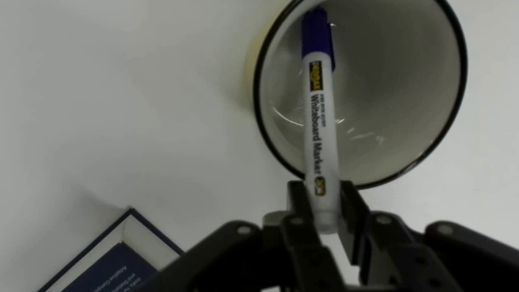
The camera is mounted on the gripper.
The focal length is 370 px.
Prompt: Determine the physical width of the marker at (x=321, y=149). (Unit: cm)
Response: Roughly 1.4 cm.

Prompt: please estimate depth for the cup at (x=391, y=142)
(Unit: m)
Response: Roughly 0.211 m.

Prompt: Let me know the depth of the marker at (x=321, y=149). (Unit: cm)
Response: Roughly 16.8 cm.

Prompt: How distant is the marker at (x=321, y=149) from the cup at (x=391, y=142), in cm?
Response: Roughly 6.4 cm.

